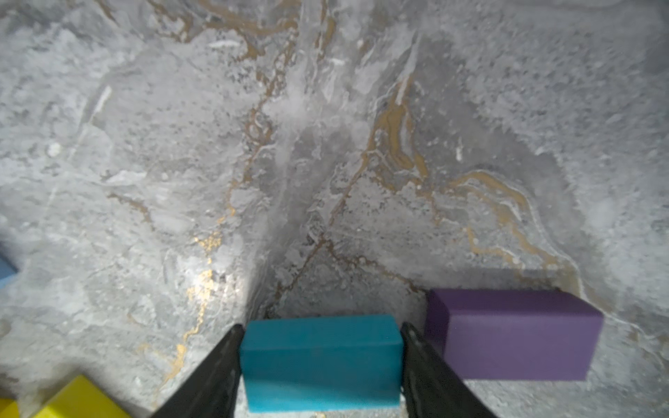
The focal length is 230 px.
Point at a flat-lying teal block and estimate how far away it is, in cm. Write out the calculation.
Pixel: (314, 363)
Edges: (241, 367), (402, 361)
Span in the image = sqrt((402 - 241)**2 + (367 - 361)**2) = 161 px
Actual span ~ 5.7 cm
Depth = focal length * actual span / span in the image = 230 * 5.7 / 161 = 8.1 cm
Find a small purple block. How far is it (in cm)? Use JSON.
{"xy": [500, 334], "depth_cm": 9.1}
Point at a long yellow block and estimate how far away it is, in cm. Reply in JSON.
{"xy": [80, 401], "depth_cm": 9.7}
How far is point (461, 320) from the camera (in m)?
0.089
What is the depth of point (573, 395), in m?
0.117
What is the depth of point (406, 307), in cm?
10.4
